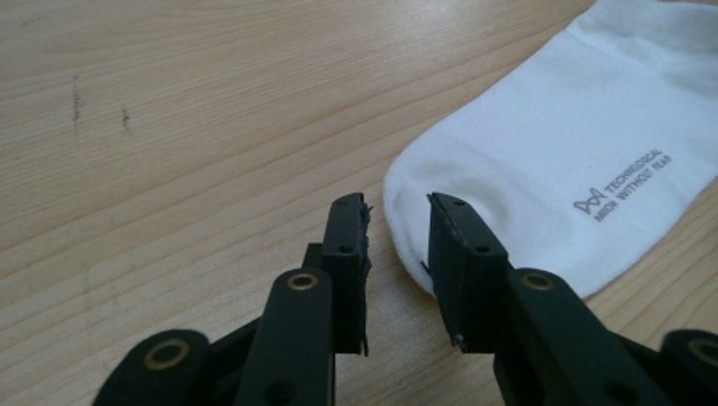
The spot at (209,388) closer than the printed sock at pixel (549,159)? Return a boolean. true
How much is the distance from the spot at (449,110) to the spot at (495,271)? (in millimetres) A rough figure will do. About 98 mm apart.
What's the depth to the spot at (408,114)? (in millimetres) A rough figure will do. The camera is 153 mm from the spot at (408,114).
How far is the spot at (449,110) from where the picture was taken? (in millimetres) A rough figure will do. That's 153 mm.
